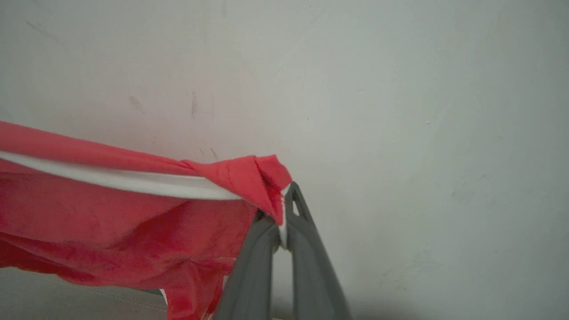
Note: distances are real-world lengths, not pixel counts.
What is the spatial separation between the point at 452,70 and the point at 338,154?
12.0cm

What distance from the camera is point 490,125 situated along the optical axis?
19.6 cm

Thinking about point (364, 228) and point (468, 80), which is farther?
point (364, 228)

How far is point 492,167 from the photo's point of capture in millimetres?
216

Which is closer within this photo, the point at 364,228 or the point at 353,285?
the point at 364,228

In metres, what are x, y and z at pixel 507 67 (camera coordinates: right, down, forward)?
(0.183, -0.089, 0.171)

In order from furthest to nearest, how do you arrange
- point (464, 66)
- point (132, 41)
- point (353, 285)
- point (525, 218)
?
point (353, 285), point (525, 218), point (132, 41), point (464, 66)

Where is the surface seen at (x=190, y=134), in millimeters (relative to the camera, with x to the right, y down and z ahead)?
(-108, -48, 249)

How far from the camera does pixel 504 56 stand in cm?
16.8

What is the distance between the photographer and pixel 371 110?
20.7 centimetres

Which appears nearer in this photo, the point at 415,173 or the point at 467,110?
the point at 467,110

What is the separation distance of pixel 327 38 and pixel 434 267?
32.2cm

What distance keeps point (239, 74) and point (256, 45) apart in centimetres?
3.0

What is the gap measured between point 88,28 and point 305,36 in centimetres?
21.3

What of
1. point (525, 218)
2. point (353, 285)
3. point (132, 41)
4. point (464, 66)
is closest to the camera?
point (464, 66)

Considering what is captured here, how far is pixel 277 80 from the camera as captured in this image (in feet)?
0.673

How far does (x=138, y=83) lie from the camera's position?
0.229m

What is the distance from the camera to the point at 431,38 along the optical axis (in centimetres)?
17.0

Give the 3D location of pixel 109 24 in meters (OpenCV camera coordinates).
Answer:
(-0.167, -0.144, 0.200)

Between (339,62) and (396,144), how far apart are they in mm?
98

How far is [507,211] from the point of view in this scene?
0.783 feet

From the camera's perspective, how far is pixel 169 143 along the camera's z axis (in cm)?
26.2

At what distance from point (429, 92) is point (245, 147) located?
0.186m
